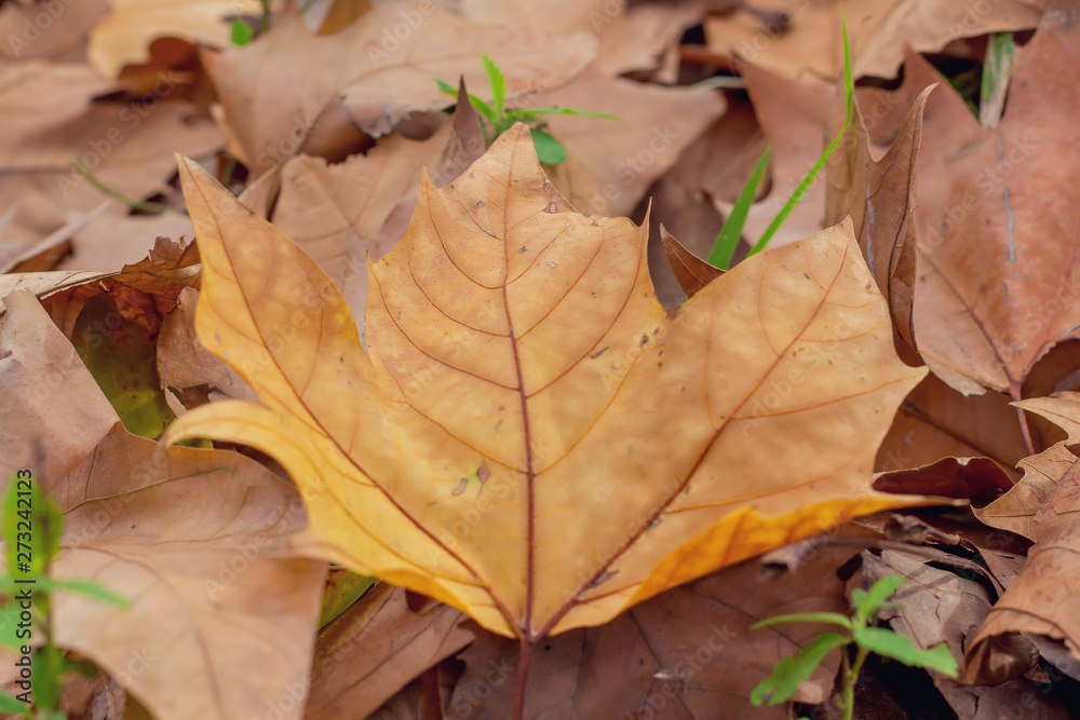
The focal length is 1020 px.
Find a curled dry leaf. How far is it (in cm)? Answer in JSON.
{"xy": [545, 395], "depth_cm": 21.8}
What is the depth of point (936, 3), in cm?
35.7
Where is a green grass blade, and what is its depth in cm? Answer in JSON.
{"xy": [820, 160], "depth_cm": 27.1}
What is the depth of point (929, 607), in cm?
21.5
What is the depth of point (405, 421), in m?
0.216
